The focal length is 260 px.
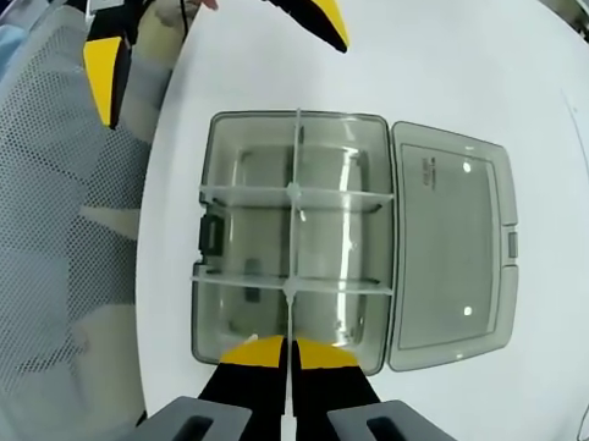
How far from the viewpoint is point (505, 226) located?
0.501ft

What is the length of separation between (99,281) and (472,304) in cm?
32.7

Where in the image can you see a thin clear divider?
(290,379)

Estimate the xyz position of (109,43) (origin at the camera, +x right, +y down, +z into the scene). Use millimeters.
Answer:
(-87, -85, 76)

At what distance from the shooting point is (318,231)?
186mm

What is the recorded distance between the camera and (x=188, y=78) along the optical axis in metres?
0.216

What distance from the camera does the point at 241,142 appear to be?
0.616ft

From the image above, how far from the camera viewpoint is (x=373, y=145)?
0.561ft

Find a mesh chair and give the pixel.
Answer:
(44, 230)

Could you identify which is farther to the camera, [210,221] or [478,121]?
[478,121]

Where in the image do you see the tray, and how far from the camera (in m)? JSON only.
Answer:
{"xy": [252, 156], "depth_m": 0.198}

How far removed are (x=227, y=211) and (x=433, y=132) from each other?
0.534 ft

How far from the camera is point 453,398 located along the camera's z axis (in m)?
0.157

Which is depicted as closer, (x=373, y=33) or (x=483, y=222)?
(x=483, y=222)

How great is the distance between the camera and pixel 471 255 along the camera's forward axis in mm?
153

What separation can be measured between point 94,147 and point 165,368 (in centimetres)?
21.7

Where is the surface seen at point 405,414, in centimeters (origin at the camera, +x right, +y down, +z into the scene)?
(2.9, 5.1, 4.9)

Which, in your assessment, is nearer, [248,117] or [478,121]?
[248,117]

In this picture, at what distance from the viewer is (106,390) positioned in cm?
16.8

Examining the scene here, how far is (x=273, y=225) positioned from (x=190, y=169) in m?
0.086
